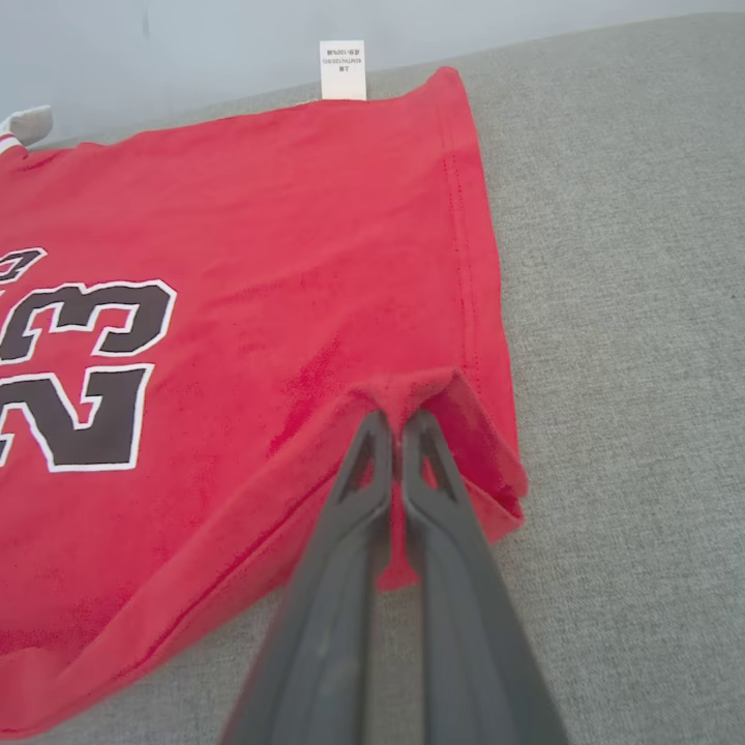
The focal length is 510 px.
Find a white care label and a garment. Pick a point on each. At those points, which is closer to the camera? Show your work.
White care label: at (338, 53), depth: about 27.9 cm
Garment: at (90, 334), depth: about 21.5 cm
Compare the depths: 21.5 < 27.9
Answer: garment
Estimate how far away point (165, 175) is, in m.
0.274
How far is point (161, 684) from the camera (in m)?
0.156
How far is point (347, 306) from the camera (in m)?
0.206
